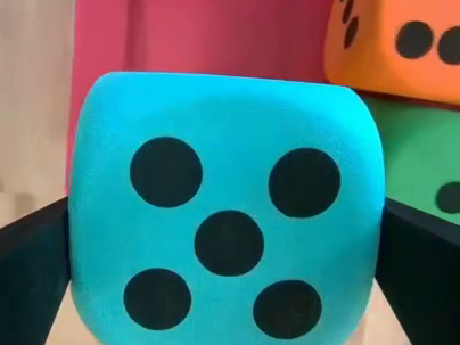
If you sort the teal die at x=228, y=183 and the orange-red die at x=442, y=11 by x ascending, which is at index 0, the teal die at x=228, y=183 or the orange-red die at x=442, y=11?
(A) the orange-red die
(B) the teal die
B
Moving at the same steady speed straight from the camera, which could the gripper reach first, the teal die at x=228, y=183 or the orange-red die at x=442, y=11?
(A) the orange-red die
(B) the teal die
B
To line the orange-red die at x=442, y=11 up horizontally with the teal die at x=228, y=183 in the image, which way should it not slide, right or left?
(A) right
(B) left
A
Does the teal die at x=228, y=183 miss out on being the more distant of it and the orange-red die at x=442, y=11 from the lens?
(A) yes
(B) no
A
